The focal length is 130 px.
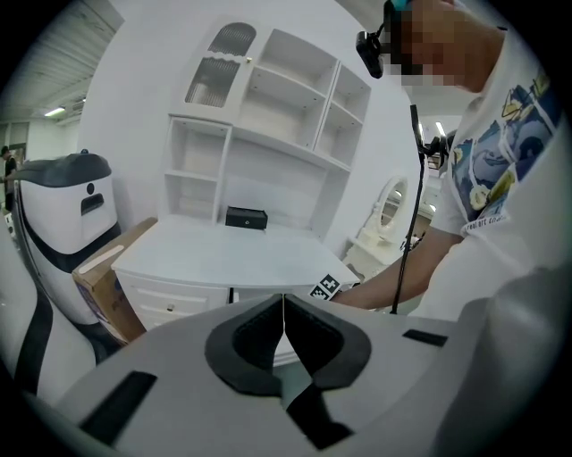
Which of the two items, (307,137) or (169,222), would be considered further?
(307,137)

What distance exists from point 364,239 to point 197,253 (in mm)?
1419

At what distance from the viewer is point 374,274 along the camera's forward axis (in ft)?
3.287

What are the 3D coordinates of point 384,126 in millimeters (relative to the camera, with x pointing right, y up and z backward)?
(912, 933, -881)

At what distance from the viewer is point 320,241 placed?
92.7cm

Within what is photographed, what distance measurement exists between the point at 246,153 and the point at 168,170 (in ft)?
1.442

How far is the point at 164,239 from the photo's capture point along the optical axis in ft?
1.429

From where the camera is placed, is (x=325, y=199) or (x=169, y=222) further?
(x=325, y=199)

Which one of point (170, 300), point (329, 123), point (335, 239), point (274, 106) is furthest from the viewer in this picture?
point (335, 239)

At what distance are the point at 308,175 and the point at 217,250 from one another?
751mm

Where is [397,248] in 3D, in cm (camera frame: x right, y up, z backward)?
(166.1, -30.1, -163.9)

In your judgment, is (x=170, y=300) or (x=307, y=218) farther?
(x=307, y=218)

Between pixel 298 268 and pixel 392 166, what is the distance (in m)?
1.450

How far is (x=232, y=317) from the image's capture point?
0.068 metres

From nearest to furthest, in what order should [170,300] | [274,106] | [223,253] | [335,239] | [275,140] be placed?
1. [170,300]
2. [223,253]
3. [275,140]
4. [274,106]
5. [335,239]

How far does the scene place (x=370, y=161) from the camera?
99.3 centimetres

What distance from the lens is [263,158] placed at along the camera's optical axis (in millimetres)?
774

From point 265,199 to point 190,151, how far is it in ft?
1.815

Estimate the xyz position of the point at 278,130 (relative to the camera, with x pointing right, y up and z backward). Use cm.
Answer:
(-3.8, 60.2, -72.2)

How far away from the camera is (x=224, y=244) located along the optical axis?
0.558 metres

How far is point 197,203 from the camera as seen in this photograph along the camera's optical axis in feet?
2.486

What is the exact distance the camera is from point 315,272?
56.0 cm

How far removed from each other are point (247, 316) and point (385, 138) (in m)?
1.572
